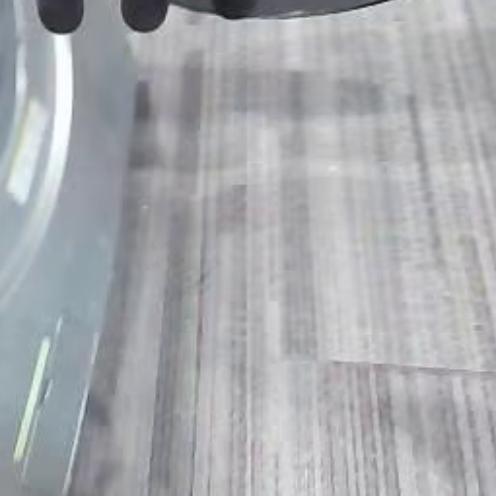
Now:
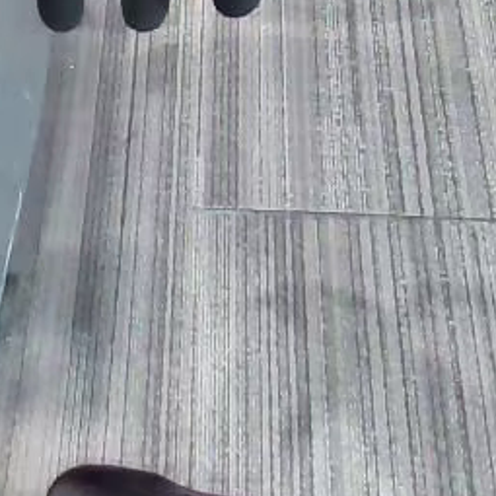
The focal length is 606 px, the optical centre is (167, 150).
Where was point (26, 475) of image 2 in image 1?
out of view
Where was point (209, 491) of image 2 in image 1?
out of view
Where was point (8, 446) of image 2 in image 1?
out of view
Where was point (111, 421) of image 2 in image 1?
out of view
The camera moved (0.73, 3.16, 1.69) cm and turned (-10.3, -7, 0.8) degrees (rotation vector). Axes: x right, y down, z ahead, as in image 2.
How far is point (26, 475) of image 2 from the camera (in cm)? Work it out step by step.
Match in image 1: out of view, so can't triangulate
Estimated depth: about 48.3 cm
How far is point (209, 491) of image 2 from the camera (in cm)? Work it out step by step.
Match in image 1: out of view, so can't triangulate
Estimated depth: about 47.5 cm
